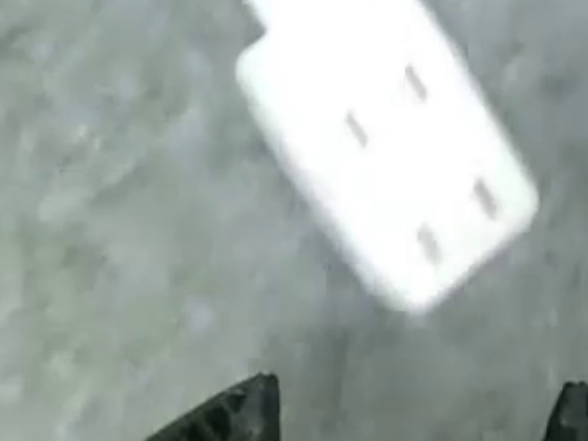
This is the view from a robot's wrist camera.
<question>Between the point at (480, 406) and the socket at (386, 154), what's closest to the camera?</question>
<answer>The socket at (386, 154)</answer>
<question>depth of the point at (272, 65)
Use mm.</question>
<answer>About 142 mm</answer>
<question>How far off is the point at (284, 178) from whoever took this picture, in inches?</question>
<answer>About 6.2 in</answer>
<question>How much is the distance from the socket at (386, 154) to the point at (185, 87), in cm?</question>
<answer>About 3.5 cm</answer>
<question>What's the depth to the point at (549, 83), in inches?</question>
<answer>About 6.8 in</answer>
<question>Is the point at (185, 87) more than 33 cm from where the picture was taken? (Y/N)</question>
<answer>N</answer>
